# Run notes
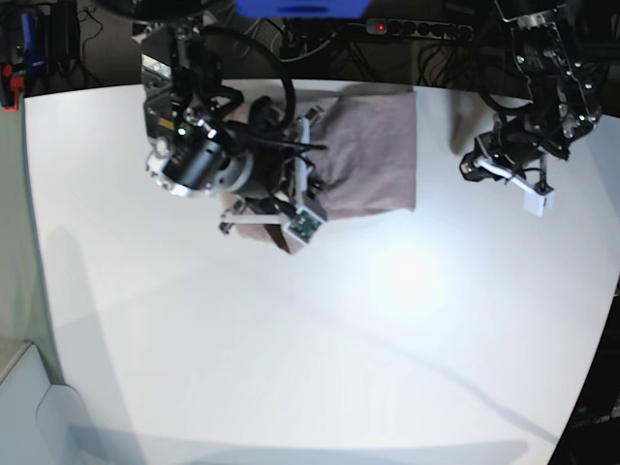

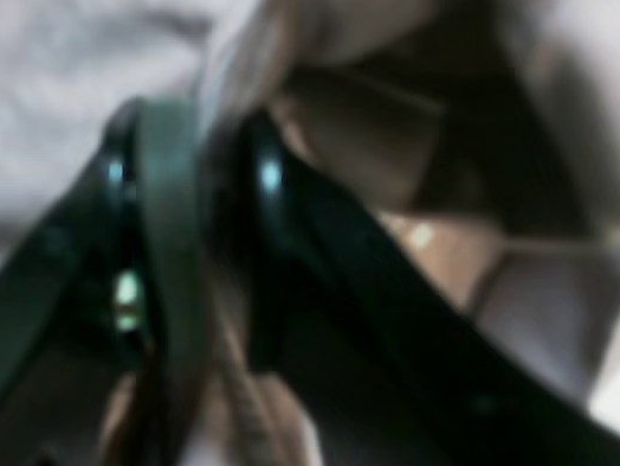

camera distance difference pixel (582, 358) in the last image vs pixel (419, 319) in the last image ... 14.4 centimetres
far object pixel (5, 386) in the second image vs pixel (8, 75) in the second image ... Pixel (8, 75) in the second image
